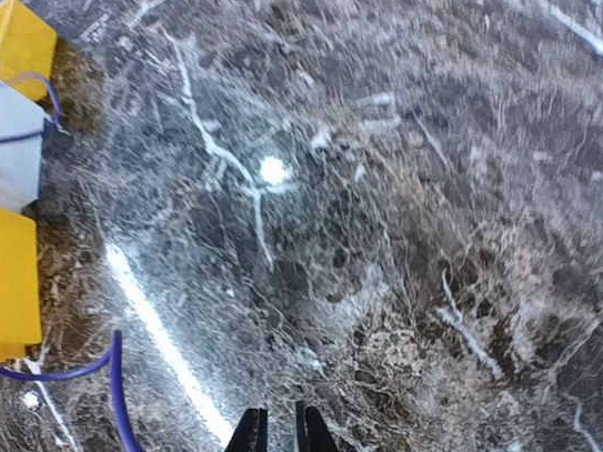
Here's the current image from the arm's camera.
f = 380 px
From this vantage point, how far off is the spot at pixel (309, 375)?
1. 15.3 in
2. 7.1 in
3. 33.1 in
2.
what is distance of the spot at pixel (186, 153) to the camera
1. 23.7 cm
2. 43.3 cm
1.
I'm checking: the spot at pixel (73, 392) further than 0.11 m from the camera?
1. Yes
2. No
1.
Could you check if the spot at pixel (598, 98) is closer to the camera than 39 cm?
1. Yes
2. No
1.
